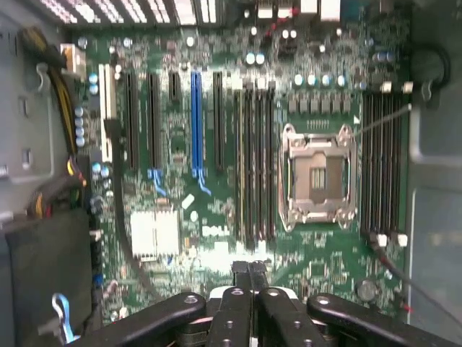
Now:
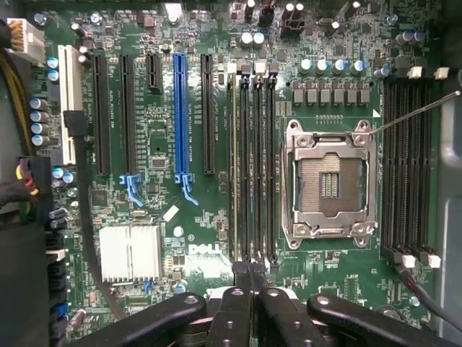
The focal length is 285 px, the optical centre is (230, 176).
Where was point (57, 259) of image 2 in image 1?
[95, 238]
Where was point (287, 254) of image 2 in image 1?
[283, 236]
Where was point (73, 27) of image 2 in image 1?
[111, 50]
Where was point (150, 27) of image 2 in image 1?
[171, 50]
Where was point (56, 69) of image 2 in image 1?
[96, 84]
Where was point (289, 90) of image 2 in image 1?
[285, 101]
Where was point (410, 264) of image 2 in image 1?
[383, 243]
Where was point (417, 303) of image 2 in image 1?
[390, 276]
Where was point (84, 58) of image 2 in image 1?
[119, 76]
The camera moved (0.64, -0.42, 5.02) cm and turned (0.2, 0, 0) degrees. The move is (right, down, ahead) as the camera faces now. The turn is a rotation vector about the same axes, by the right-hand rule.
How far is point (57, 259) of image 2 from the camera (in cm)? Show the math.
Match in image 1: (95, 238)
Lens distortion: small
With the camera's turn undone = (95, 238) rotated by (-0.2, 0, 0) degrees = (95, 239)
Shift in x = 95 - 57 = 38 px
Pixels from centre = 95 - 230 = -135 px
Depth = (focal length × move right - pixels from centre × move ahead) / shift = (285 × 0.64 - (-135) × 5.02) / 38 = (182.4 - (-677.7)) / 38 = 860.1 / 38 = 22.6 cm
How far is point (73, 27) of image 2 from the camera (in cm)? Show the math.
Match in image 1: (111, 50)
Lens distortion: small
With the camera's turn undone = (111, 50) rotated by (-0.2, 0, 0) degrees = (111, 51)
Shift in x = 111 - 73 = 38 px
Pixels from centre = 111 - 230 = -119 px
Depth = (focal length × move right - pixels from centre × move ahead) / shift = (285 × 0.64 - (-119) × 5.02) / 38 = (182.4 - (-597.38)) / 38 = 779.78 / 38 = 20.5 cm
